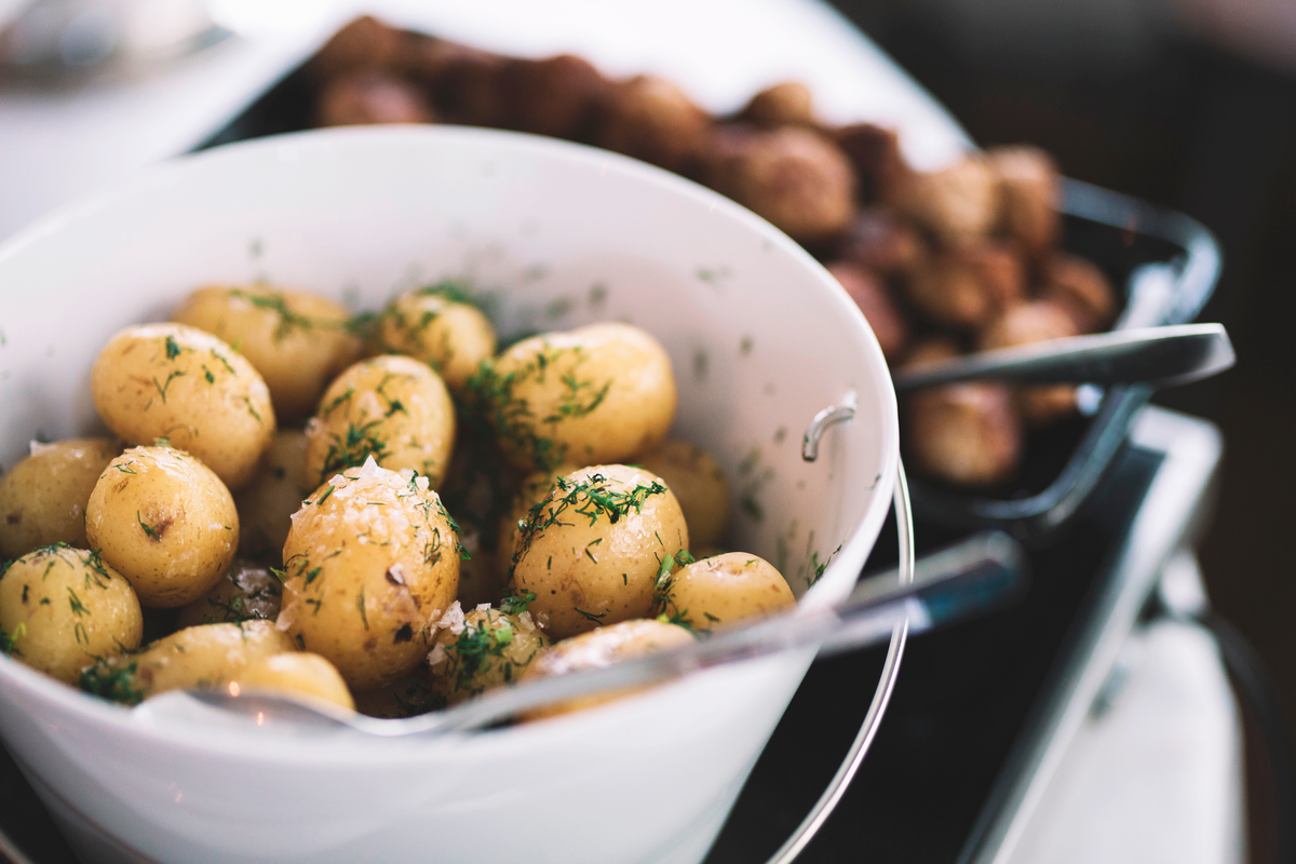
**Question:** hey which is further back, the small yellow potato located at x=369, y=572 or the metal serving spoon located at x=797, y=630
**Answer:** The small yellow potato

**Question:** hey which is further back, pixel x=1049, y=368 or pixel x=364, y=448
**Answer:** Pixel x=1049, y=368

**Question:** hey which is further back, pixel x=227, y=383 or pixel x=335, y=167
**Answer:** Pixel x=335, y=167

